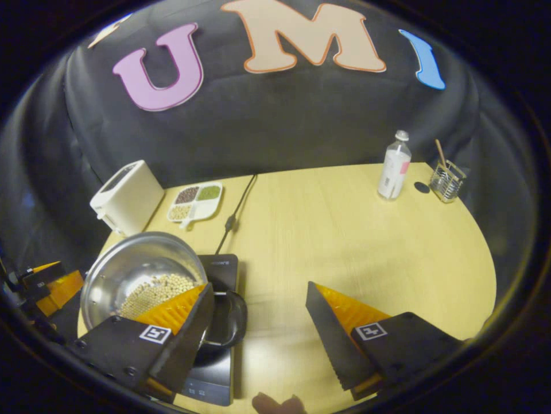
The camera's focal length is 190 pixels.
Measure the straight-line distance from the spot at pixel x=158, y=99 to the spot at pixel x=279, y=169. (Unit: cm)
That's roughly 44.2 cm.
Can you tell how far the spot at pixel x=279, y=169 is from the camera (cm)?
I'd estimate 57.0 cm.
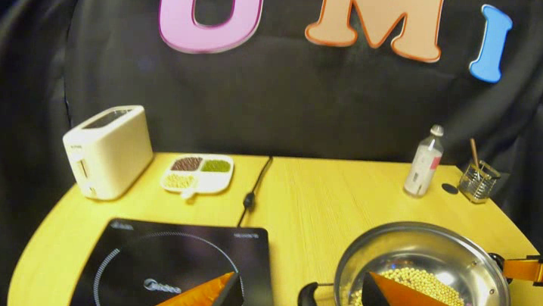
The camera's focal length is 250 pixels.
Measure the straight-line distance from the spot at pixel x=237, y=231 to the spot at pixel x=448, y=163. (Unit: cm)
That's roughly 69.5 cm.
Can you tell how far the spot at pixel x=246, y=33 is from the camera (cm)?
I'd estimate 48.0 cm.
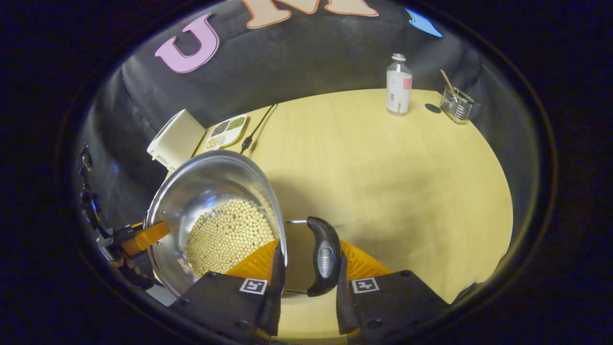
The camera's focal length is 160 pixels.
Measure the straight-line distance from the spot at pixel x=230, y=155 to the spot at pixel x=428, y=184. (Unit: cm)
That's roughly 33.7 cm.
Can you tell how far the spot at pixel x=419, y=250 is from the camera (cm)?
I'd estimate 17.0 cm.
